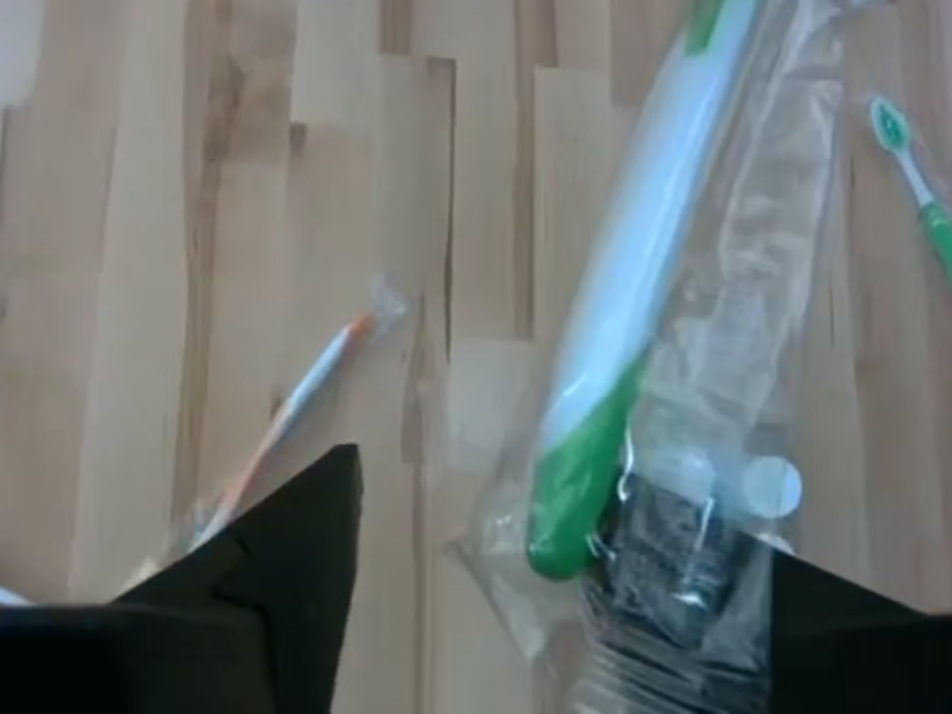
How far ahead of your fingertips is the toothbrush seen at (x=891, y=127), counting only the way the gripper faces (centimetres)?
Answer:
28.8
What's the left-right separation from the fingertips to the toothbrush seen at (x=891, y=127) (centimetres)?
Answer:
26.3 to the right
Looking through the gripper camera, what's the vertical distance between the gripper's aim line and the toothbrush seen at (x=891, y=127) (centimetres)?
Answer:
5.8 up
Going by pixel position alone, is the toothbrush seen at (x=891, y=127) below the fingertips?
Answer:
no
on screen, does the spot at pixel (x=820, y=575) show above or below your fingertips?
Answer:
below
